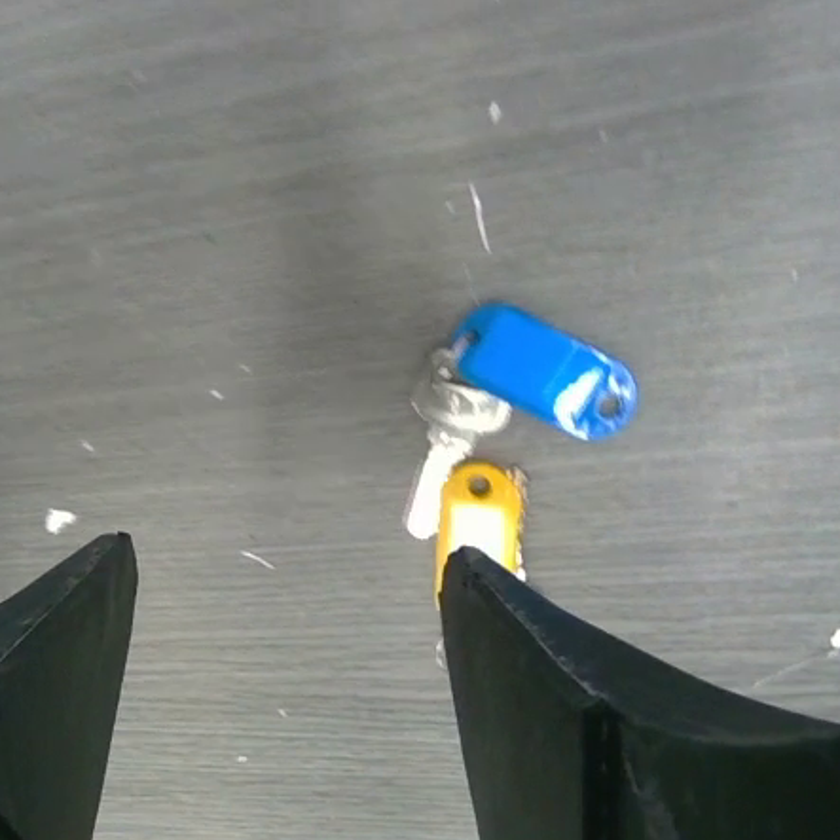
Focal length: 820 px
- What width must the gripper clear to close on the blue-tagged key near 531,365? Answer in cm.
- roughly 2.1 cm
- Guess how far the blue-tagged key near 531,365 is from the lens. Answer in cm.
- Close to 20.4 cm.
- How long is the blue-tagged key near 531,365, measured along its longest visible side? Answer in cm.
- Roughly 4.9 cm at its longest.
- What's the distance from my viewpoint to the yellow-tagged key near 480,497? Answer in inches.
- It's about 8.6 in away.
